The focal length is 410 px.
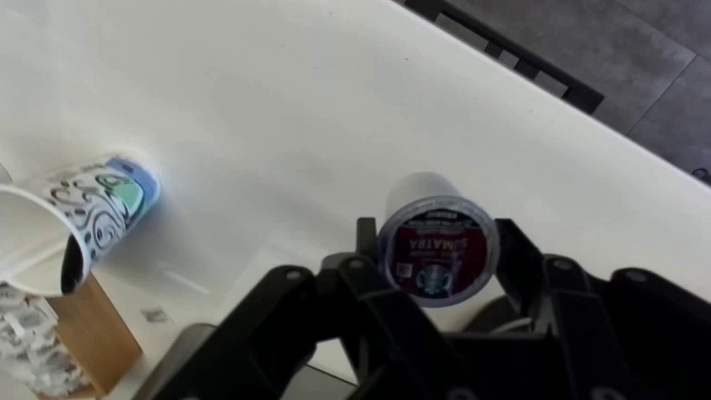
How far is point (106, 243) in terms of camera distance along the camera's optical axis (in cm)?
30.3

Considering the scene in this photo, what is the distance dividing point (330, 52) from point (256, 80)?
64mm

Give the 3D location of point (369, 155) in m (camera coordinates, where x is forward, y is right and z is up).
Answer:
(0.343, 0.010, 0.039)

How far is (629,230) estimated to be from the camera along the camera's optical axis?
1.132ft

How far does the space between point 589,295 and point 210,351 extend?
9.1cm

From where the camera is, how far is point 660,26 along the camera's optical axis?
1.108 meters

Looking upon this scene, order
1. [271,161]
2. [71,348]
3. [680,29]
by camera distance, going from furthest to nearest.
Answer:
1. [680,29]
2. [71,348]
3. [271,161]

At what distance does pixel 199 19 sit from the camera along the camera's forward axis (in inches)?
12.25

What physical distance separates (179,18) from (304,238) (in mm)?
210

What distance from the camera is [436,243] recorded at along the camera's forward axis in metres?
0.154

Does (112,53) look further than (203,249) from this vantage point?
No

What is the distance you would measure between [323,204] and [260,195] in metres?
0.058

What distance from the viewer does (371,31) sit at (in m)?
0.300

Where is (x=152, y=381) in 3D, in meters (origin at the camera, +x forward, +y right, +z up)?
(0.381, -0.191, -0.169)

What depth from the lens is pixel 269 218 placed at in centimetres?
38.2

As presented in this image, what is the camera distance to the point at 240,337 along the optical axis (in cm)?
9.2

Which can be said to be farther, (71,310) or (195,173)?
(71,310)

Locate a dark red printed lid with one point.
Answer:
[439,253]
